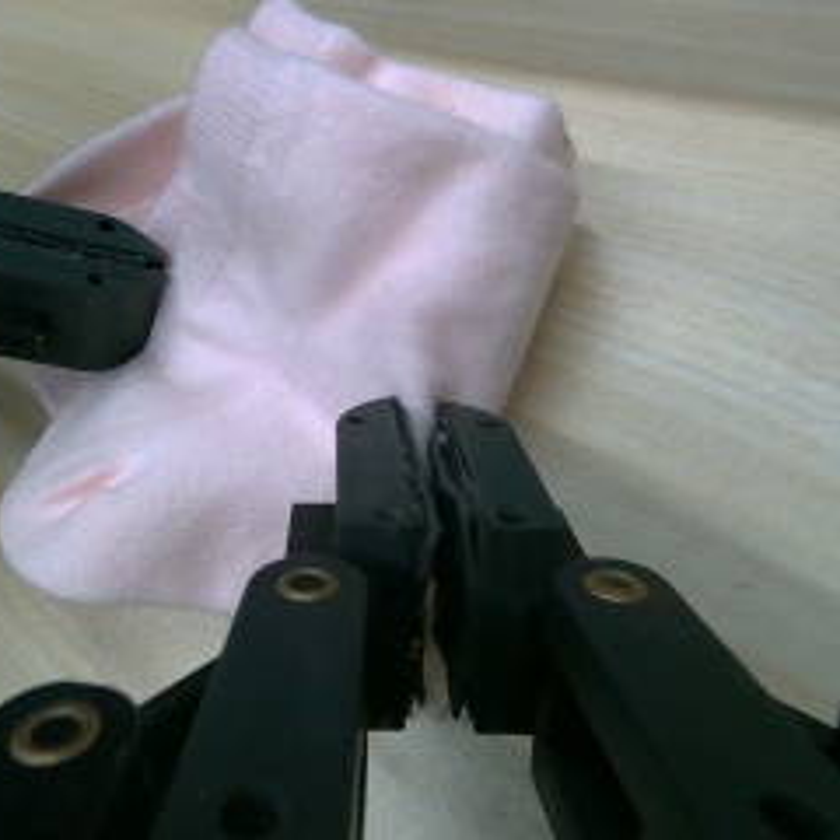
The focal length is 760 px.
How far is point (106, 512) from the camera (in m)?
0.095
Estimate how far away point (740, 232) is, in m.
0.117
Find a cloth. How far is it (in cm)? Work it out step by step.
Location: (344, 187)
Opposite edges: (15, 480), (527, 96)
Size in pixels = sqrt((527 - 15)^2 + (480 - 96)^2) = 640 px
Actual size: about 8.5 cm
Depth = focal length * actual size / size in pixels = 760 * 8.5 / 640 = 10.1 cm
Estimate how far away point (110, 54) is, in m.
0.210
